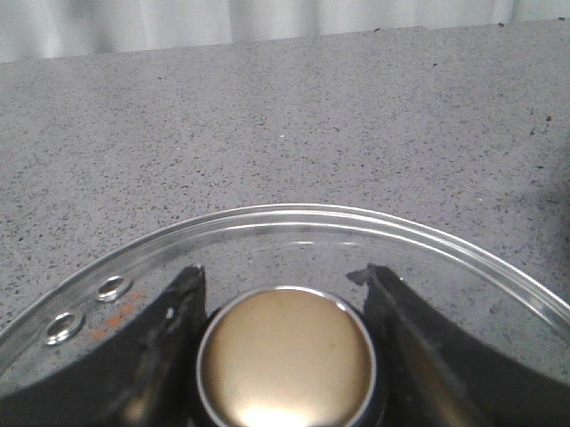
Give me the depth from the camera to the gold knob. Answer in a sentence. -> It's 94 mm away.
